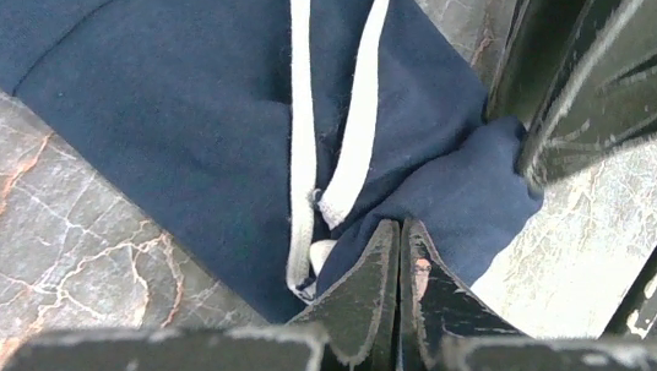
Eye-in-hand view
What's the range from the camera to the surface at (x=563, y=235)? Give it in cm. The surface at (x=563, y=235) sits about 18.2 centimeters away.
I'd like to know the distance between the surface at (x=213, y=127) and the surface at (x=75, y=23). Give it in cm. Roughly 4.2 centimeters in a straight line.
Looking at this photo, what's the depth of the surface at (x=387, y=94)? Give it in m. Roughly 0.161 meters from the viewpoint.
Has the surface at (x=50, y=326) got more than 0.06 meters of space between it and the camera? yep
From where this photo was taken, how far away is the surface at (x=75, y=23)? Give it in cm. Somewhere near 14.3 centimeters.
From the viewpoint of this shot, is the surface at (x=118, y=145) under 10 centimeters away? nope
